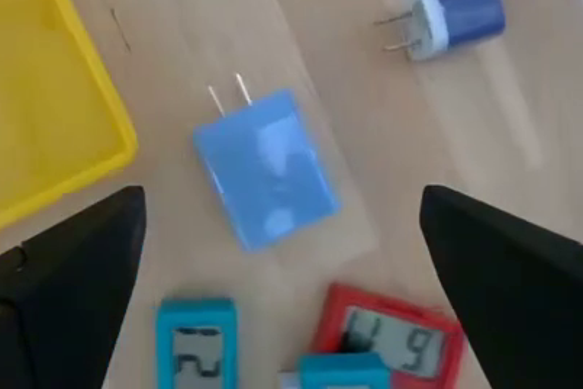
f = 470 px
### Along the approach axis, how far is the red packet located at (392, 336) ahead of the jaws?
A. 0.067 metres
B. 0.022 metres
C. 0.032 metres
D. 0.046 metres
A

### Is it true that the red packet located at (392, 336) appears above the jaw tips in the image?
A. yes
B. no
B

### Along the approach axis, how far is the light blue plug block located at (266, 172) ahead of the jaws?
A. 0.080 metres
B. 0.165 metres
A

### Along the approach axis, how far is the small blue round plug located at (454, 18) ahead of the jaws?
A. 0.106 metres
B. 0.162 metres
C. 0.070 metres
A

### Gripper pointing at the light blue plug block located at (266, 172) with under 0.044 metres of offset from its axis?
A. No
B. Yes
B

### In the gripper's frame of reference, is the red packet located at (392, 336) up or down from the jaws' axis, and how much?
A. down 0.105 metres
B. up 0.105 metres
A

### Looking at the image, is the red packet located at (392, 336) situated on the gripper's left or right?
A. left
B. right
B

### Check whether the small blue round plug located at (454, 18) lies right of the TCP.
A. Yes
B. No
A

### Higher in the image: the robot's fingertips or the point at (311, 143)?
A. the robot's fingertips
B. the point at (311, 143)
B

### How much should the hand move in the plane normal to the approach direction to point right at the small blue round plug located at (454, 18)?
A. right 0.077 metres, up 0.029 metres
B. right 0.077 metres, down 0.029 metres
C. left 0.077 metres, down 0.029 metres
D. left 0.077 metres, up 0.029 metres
A

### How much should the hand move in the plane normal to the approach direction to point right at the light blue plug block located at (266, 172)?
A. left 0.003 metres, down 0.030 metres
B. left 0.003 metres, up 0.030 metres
A

